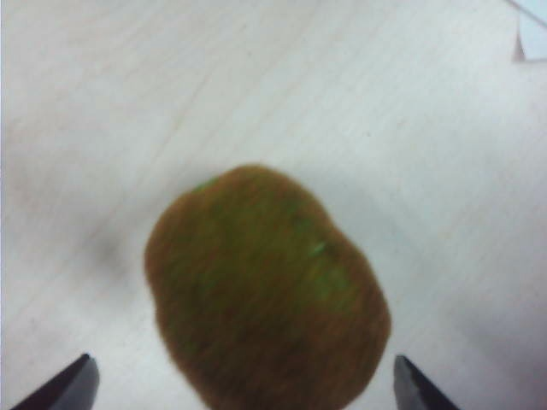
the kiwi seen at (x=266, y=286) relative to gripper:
Right: 0.5 cm, up: 1.0 cm, forward: 1.5 cm
